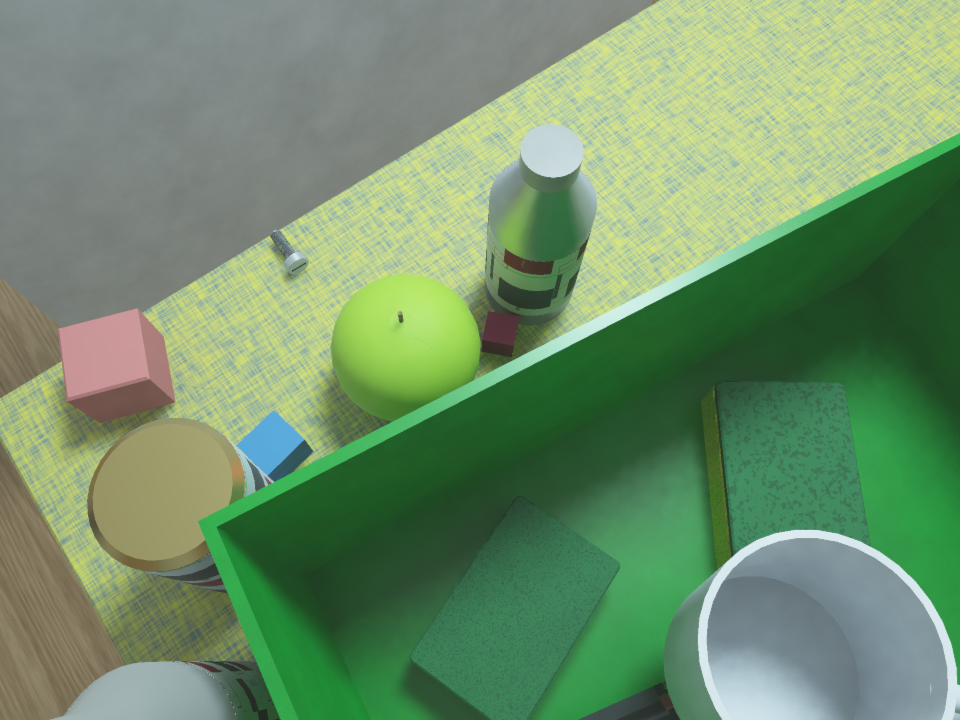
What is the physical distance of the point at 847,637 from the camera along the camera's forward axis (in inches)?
13.95

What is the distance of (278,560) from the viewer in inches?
14.60

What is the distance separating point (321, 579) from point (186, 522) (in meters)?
0.125

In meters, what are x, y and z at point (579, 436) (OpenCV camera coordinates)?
(0.059, 0.045, 0.465)

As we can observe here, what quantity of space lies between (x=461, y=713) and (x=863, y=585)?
21.2cm

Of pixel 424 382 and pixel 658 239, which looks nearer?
pixel 424 382

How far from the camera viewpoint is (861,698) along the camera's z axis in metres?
0.342

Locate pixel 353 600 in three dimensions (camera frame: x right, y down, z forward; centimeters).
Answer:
(-6.9, 13.2, 42.9)

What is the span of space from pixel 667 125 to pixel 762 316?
0.170 metres

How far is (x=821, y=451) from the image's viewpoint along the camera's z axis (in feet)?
1.412

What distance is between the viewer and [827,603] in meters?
0.356

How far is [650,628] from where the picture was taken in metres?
0.427

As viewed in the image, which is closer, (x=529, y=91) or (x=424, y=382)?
(x=424, y=382)

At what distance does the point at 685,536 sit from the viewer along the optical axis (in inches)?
17.54

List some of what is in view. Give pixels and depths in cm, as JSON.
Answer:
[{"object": "bottle", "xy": [538, 226], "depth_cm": 39.3}]

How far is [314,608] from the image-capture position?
1.333 ft

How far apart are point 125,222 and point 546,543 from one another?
0.632m

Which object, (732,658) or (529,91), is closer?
(732,658)
